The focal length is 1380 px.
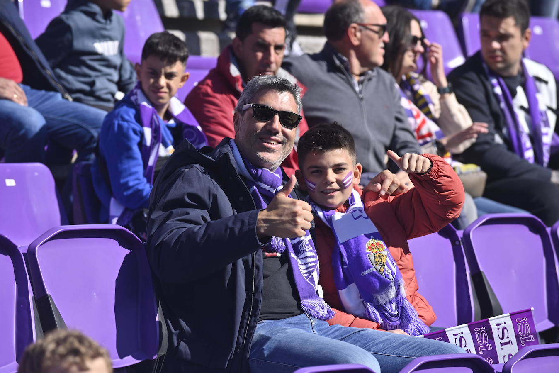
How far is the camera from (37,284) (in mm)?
4267

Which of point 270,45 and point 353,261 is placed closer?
point 353,261

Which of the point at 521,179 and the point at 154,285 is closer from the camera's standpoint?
the point at 154,285

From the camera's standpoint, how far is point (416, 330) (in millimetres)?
5004

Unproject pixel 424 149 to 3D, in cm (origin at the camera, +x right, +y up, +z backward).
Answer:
(86, 22, -818)

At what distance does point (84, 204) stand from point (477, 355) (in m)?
2.97

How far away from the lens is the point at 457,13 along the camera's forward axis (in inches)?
521

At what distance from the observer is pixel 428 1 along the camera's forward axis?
12.5 metres

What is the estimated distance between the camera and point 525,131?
9318mm

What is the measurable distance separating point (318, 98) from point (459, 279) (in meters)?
1.92

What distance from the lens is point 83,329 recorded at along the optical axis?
4.31 metres

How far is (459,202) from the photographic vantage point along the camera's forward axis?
522cm

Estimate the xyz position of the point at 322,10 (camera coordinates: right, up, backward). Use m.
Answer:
(0.38, 1.58, -12.41)

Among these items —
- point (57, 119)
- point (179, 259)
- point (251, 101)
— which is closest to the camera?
point (179, 259)

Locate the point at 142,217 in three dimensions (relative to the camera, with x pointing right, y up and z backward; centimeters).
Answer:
(-63, -14, -639)

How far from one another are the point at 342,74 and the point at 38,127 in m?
1.96

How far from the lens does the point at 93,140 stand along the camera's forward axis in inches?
284

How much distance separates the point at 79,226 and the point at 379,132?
140 inches

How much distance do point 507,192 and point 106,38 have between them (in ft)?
8.68

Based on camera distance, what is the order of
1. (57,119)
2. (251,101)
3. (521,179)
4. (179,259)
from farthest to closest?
(521,179) → (57,119) → (251,101) → (179,259)

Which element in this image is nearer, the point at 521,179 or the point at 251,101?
the point at 251,101

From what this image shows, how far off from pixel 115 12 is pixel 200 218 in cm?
451

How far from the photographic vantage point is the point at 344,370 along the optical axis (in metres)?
3.66
